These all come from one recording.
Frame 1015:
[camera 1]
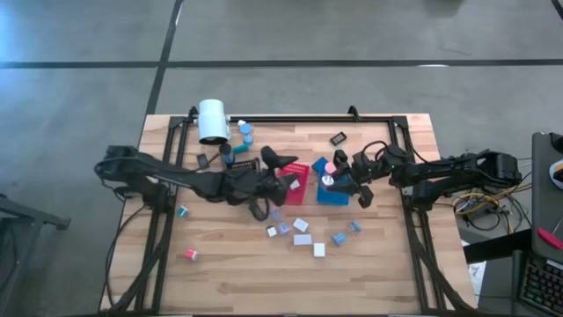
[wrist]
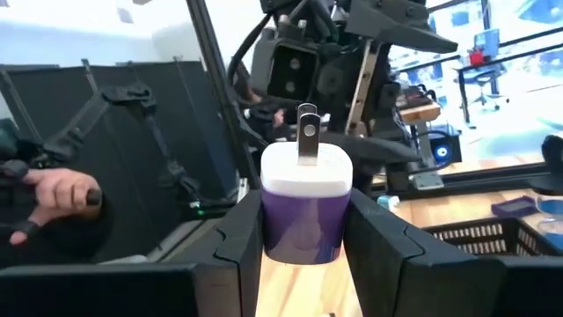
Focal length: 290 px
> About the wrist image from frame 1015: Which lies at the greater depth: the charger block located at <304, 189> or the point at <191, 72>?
point at <191, 72>
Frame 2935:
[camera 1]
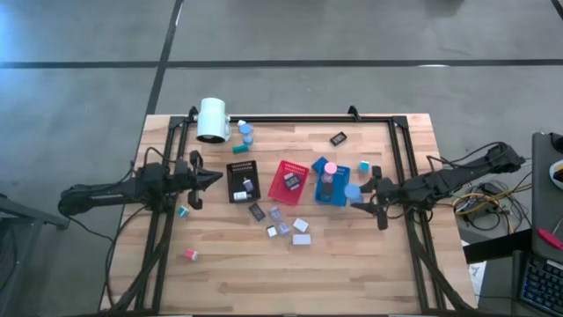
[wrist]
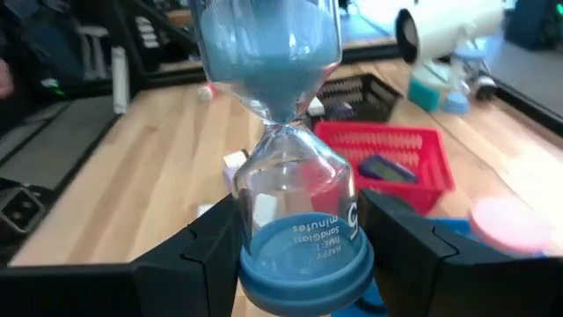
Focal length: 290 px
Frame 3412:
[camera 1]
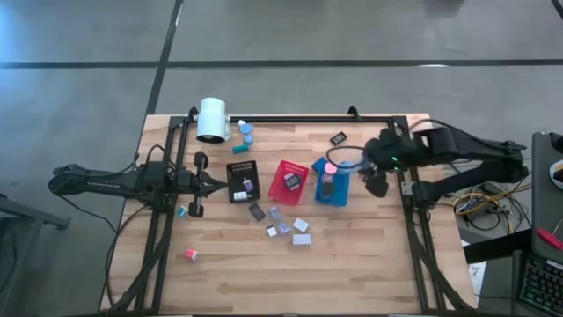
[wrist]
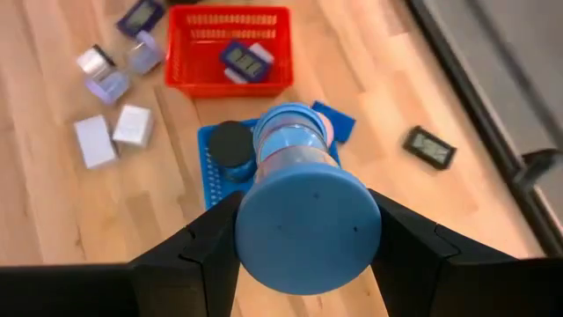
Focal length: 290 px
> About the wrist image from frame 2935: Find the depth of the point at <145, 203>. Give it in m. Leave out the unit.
0.4
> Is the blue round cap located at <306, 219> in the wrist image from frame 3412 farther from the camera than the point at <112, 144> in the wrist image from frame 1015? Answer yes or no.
No
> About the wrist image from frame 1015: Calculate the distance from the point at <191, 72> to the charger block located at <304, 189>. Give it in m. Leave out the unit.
3.7
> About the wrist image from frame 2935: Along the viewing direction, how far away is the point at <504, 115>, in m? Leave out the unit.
0.5
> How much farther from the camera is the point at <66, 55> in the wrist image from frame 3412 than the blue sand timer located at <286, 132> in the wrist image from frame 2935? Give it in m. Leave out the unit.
0.3
